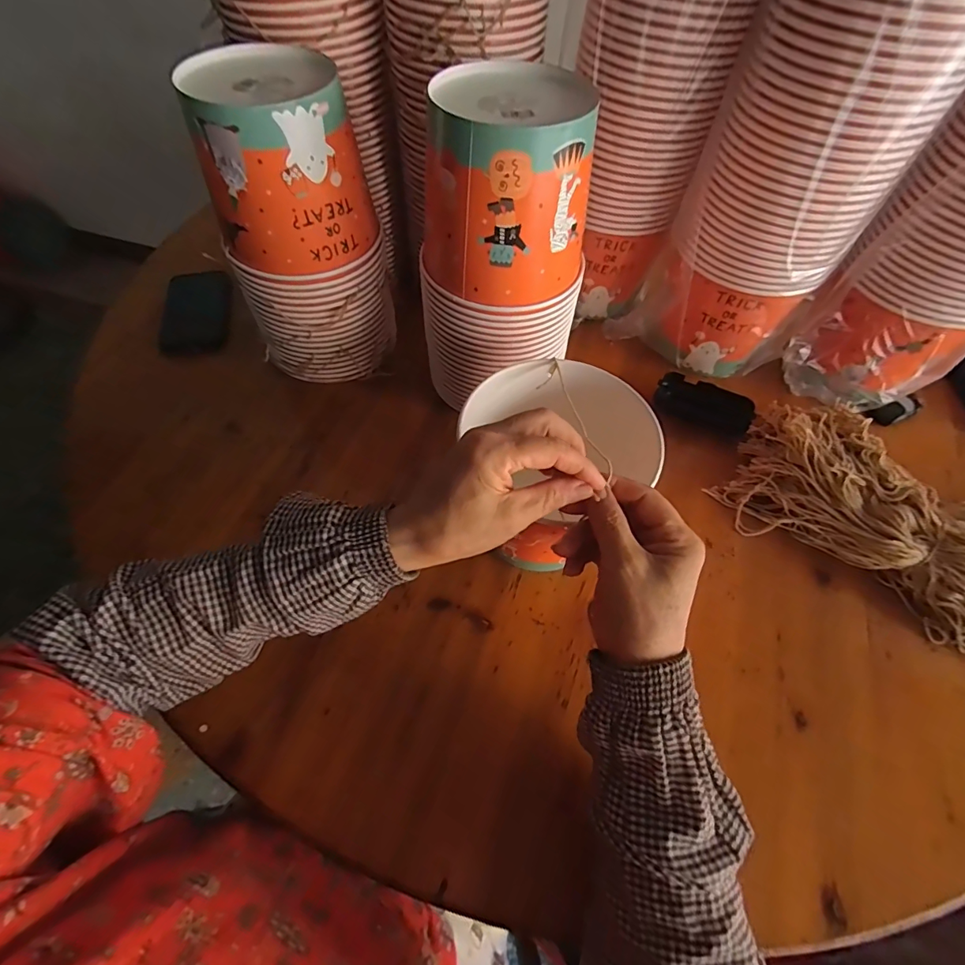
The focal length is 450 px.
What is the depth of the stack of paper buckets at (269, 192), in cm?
47.6
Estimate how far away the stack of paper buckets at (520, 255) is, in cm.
43.2
